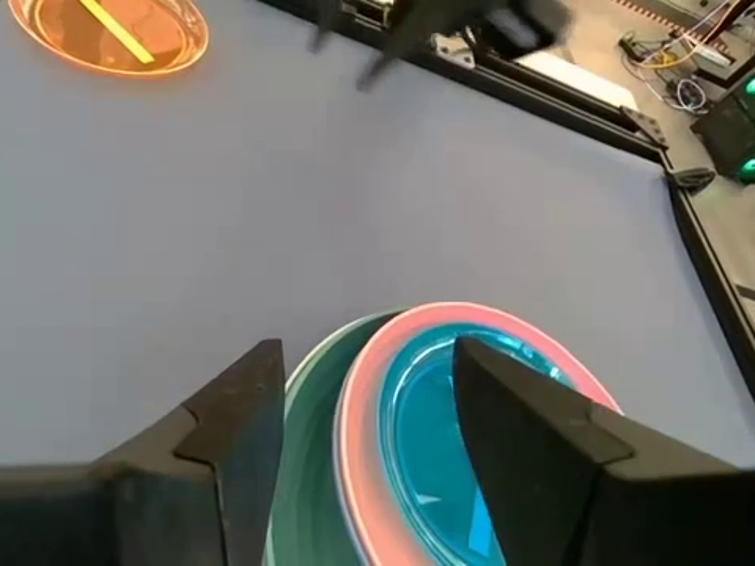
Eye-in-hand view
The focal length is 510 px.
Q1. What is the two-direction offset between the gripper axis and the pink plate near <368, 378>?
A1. You'd move 1.5 cm right and 8.2 cm down.

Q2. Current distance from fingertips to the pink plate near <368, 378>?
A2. Estimated at 15.6 cm.

